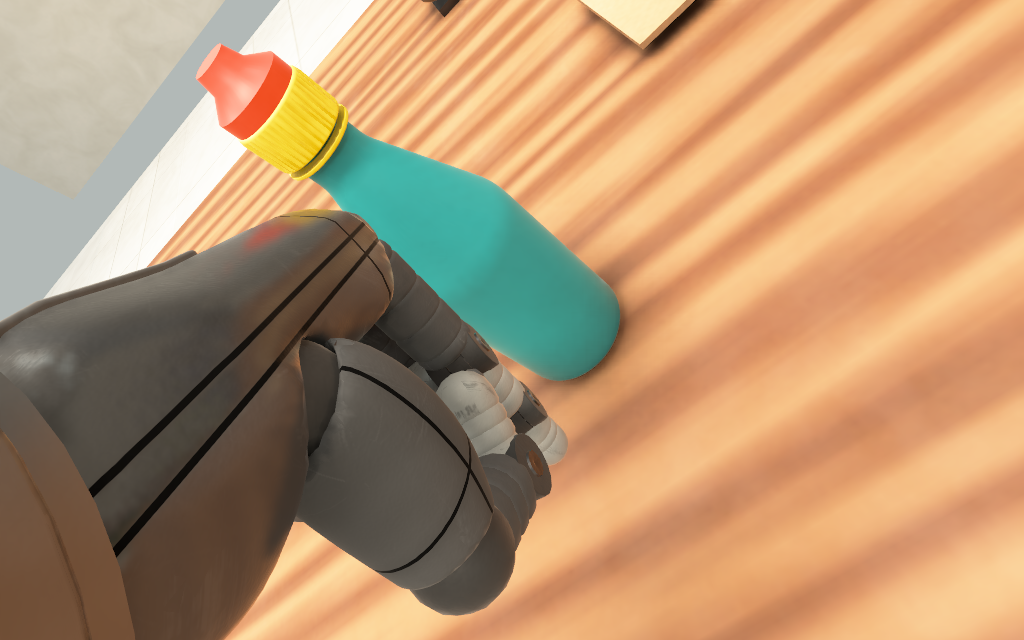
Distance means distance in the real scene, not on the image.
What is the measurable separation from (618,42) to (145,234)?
15.434 feet

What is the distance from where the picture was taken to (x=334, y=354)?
0.268 ft

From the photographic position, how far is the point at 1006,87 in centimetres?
20.7

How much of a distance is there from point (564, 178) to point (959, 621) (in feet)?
0.855

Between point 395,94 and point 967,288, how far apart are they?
475mm

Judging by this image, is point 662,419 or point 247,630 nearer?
point 662,419

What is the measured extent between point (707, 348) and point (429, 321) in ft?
0.491

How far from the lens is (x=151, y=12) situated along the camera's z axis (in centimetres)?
617.0

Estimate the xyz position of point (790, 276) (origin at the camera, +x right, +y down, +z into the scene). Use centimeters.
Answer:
(11.0, -1.7, 22.8)

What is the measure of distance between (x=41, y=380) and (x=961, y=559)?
0.212 m

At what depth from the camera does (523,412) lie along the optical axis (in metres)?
0.140

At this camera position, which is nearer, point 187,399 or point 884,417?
point 187,399

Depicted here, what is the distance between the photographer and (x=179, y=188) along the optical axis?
411.2 centimetres

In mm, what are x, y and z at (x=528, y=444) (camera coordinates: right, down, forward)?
(4, 27, 124)

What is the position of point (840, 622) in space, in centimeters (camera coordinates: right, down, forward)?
(9.9, 9.1, 17.4)

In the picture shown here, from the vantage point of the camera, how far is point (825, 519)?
18.7 centimetres

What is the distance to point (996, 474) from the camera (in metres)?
0.166

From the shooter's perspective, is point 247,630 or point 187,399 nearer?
point 187,399

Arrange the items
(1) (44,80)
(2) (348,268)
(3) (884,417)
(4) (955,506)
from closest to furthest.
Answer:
(2) (348,268) → (4) (955,506) → (3) (884,417) → (1) (44,80)

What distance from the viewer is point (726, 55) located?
298 millimetres

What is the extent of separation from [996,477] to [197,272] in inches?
8.19

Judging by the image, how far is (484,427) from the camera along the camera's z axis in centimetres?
11.9

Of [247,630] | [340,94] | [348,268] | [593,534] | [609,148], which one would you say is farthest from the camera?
[340,94]
